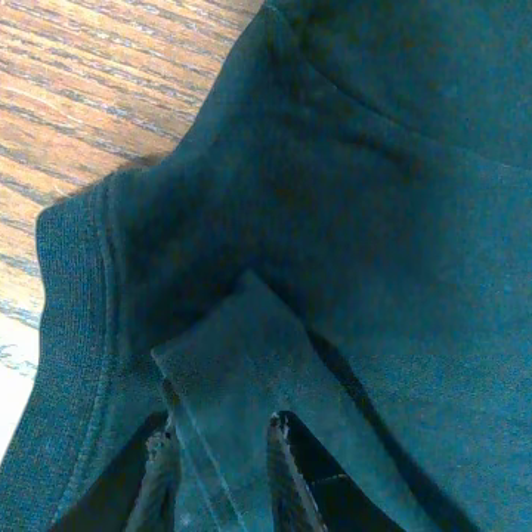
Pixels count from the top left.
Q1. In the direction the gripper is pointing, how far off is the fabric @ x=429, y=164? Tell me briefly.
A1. The gripper's remaining advance to be level with the fabric @ x=429, y=164 is 2.6 inches.

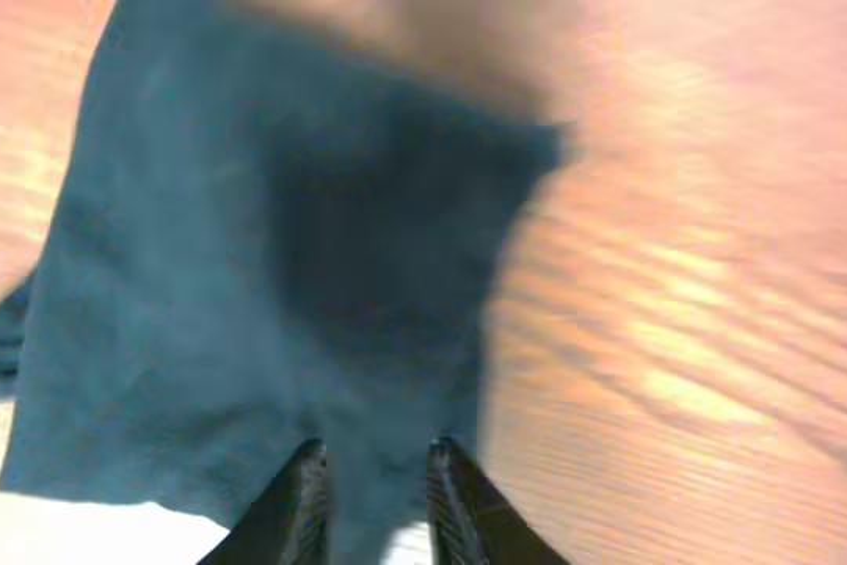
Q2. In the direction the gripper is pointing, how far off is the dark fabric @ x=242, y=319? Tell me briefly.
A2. The gripper's remaining advance to be level with the dark fabric @ x=242, y=319 is 3.3 inches.

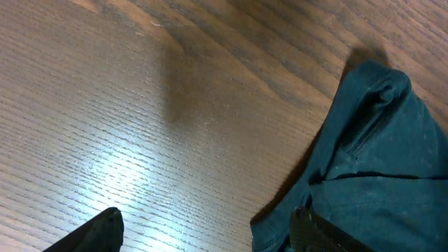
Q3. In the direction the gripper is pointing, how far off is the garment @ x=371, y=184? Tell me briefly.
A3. The gripper's remaining advance to be level with the garment @ x=371, y=184 is 3.8 inches.

